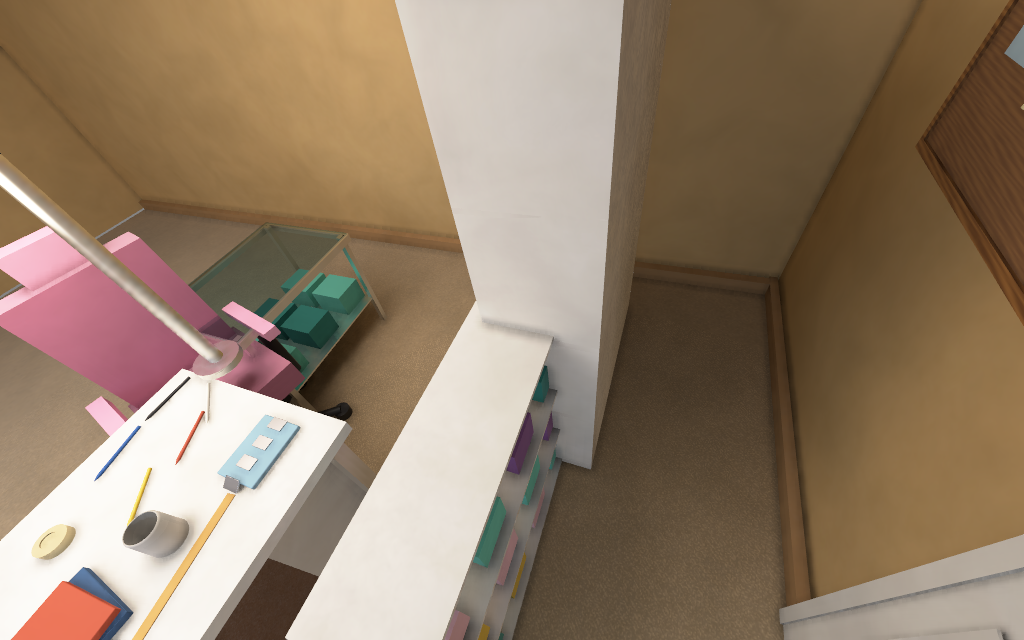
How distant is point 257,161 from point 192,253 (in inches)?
45.21

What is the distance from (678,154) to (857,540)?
5.888 ft

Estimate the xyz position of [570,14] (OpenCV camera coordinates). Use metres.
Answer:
(0.088, -0.462, 0.589)

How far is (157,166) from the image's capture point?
379.0 centimetres

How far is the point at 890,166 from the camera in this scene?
55.34 inches

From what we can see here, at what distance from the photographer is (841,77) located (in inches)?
64.10

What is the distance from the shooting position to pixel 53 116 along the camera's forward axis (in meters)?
3.632

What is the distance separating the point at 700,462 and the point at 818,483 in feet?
1.440

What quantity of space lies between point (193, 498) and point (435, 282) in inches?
75.73

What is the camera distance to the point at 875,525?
113.0 cm

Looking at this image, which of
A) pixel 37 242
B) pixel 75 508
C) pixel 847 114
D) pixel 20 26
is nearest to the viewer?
pixel 75 508

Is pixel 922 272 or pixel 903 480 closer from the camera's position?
pixel 903 480

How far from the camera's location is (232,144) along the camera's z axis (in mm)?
3197

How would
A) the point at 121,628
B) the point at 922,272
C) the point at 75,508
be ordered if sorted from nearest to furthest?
the point at 121,628 → the point at 922,272 → the point at 75,508

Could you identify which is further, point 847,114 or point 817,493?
point 847,114

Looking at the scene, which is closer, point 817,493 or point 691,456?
point 817,493

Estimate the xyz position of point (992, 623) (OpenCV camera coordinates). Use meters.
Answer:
(0.840, 0.531, 0.681)

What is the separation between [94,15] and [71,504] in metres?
3.427

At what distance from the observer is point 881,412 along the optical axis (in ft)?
3.930

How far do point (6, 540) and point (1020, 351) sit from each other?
106.91 inches

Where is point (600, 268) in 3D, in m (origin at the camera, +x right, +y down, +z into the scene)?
(0.212, -0.123, 0.931)

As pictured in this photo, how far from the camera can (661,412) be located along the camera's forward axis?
199.8 cm

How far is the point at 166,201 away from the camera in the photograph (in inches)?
165.78
